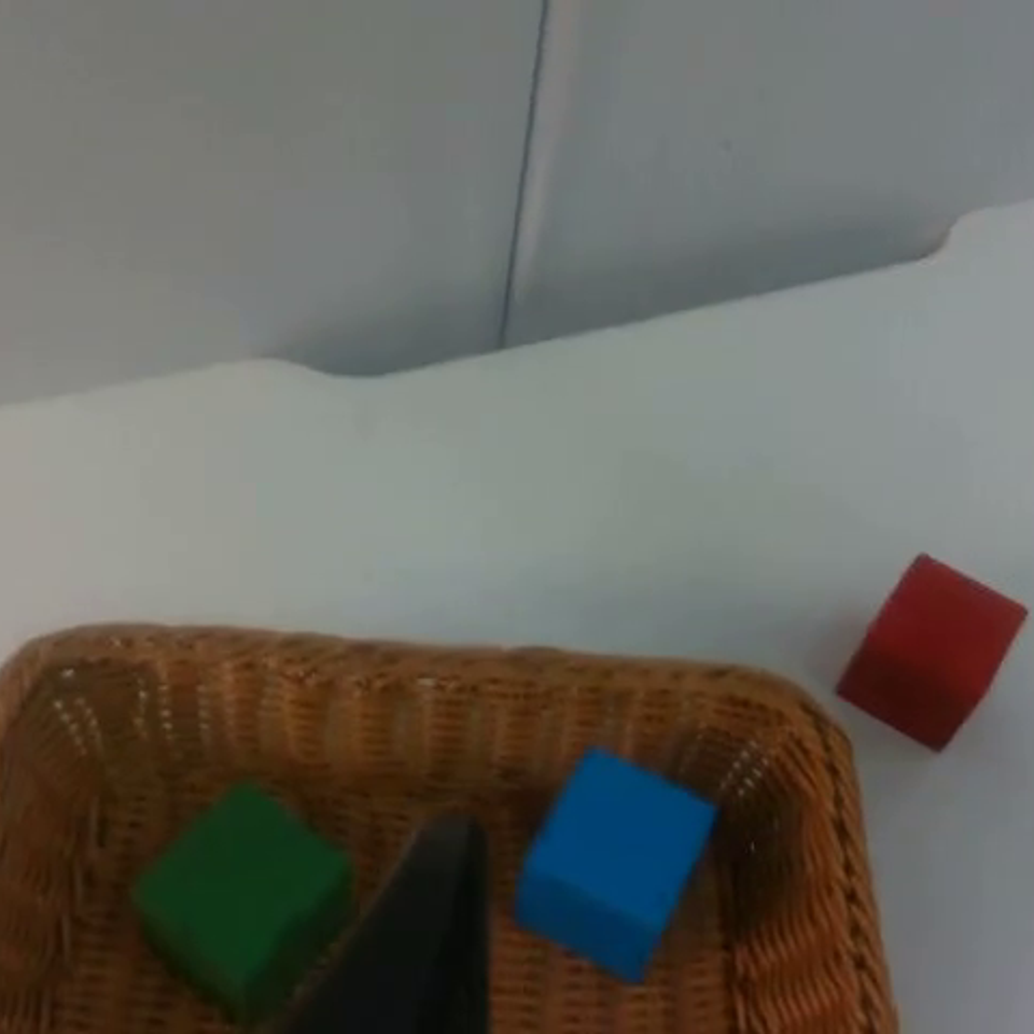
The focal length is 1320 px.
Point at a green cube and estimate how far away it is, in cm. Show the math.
Location: (240, 897)
Opposite edges: (181, 971), (309, 829)
Size in the image = sqrt((309 - 181)^2 + (971 - 829)^2) = 191 px
Physical size: about 5.9 cm
Depth = focal length * physical size / size in the image = 1320 * 5.9 / 191 = 40.8 cm
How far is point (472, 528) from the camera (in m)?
0.59
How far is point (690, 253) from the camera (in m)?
0.71
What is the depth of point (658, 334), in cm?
68.6
